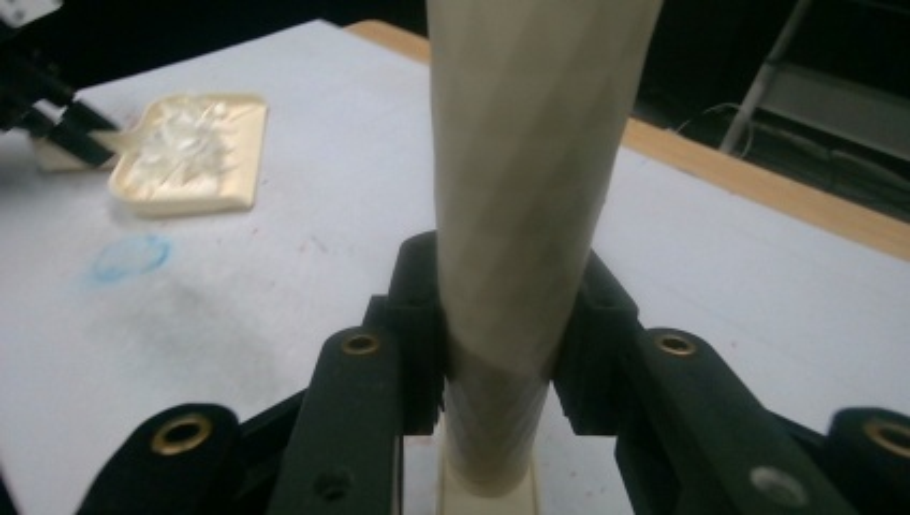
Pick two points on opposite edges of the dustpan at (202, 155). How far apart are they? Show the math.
Actual size ≈ 11.7 cm
Edges: (119, 155), (260, 155)
Apparent size = 260 - 119 = 141 px
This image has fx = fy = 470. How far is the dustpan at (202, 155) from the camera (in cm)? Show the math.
Depth = focal length · actual size / apparent size = 470 · 11.7 / 141 = 39.0 cm
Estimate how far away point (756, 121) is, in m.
1.545
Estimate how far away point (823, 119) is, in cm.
136.8
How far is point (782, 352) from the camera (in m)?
0.294
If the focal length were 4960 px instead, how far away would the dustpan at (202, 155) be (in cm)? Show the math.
Depth = focal length · actual size / apparent size = 4960 · 11.7 / 141 = 411.6 cm
